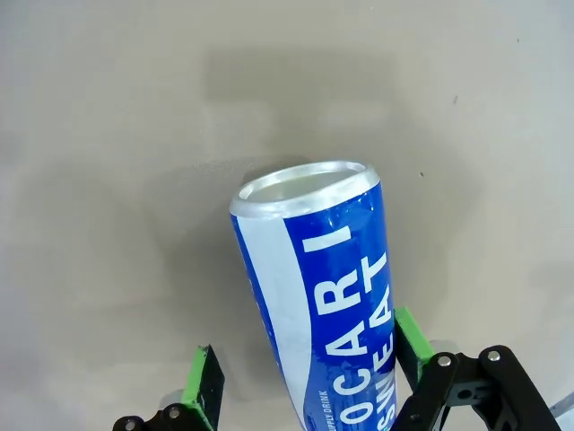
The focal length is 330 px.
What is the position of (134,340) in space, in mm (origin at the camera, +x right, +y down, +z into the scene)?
(-73, 58, 141)

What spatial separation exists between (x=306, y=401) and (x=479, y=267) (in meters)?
0.124

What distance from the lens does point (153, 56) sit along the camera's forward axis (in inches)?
4.07

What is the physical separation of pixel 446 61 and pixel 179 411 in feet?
0.578

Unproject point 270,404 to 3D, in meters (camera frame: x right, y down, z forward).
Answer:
(-0.007, 0.107, 0.171)

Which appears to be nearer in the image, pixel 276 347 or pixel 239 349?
pixel 276 347

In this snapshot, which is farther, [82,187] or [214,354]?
[214,354]

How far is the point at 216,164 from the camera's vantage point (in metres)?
0.121

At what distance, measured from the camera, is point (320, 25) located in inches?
4.30

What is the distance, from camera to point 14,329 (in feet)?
0.421

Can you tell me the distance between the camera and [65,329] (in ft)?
0.438

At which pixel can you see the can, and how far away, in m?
(315, 296), 0.099 m

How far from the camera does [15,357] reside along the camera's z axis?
13.4cm

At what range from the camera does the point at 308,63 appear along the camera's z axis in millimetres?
114

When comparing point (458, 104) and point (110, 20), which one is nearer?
point (110, 20)

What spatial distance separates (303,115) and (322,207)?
0.048m

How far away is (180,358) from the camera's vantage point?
0.149 m

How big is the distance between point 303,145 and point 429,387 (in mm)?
97
